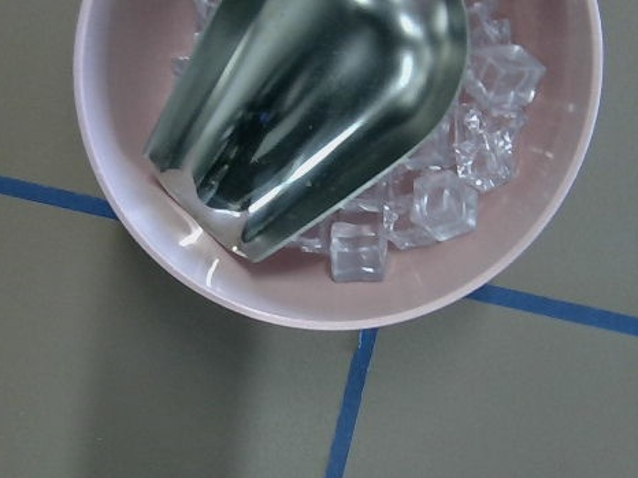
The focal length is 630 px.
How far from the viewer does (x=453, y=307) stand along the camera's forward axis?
343 millimetres

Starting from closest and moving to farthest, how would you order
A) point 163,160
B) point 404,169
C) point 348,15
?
point 348,15
point 163,160
point 404,169

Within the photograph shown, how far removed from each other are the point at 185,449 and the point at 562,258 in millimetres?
230

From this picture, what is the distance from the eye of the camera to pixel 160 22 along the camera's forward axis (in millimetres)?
286

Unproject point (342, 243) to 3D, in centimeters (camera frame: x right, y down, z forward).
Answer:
(1.1, 0.2, 29.4)

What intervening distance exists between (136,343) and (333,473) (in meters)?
0.131

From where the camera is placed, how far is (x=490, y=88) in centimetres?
28.4

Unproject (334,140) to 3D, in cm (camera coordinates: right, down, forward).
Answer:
(0.6, -4.0, 25.9)

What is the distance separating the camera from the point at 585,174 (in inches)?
13.28

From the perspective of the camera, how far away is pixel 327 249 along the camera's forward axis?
29.5 cm

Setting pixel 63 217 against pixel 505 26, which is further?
pixel 63 217

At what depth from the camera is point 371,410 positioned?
34.8 cm

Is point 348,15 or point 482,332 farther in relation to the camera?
point 482,332

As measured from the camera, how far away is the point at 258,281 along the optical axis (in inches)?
11.05

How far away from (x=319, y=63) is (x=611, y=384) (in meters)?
0.234

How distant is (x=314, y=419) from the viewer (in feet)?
1.145

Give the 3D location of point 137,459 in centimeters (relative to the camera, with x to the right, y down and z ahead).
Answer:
(-10.2, 12.4, 35.3)

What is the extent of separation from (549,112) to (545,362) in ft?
0.466

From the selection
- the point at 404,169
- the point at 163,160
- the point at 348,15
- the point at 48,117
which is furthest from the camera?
the point at 48,117

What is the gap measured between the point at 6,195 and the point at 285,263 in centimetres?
16.8

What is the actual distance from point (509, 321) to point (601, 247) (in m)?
0.061

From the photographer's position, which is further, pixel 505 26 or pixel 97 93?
pixel 505 26

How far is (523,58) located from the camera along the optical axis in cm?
28.0
